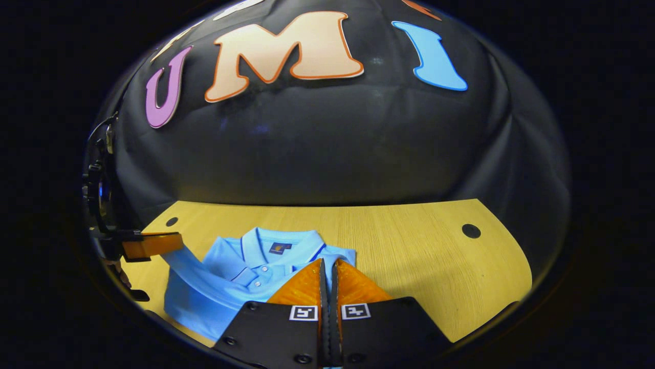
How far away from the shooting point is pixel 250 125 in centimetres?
30.3

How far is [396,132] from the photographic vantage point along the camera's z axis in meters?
0.313

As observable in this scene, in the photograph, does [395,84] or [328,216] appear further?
[328,216]

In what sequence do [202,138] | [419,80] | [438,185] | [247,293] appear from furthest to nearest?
[438,185]
[202,138]
[419,80]
[247,293]

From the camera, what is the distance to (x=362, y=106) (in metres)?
0.287

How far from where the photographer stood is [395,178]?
0.373 metres

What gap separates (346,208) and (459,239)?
291 millimetres

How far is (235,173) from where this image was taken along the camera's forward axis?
364 mm

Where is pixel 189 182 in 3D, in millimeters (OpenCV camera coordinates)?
(-420, -21, 366)

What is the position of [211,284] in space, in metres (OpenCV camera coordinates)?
(-0.182, 0.169, 0.163)

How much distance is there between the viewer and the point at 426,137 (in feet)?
1.034

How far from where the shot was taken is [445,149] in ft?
1.078

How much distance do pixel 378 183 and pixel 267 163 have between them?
0.265 m

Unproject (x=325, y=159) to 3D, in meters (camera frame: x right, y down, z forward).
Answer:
(-0.004, -0.073, 0.349)

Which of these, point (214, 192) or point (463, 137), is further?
point (214, 192)

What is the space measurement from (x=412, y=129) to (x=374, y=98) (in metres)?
0.114

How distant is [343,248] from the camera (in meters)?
0.273

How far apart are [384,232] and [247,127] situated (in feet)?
1.273

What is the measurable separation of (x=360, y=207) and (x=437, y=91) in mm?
390

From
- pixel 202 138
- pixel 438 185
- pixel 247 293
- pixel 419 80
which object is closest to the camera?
pixel 247 293

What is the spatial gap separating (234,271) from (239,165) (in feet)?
0.885

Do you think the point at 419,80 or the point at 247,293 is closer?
the point at 247,293

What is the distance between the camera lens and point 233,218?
37.1cm
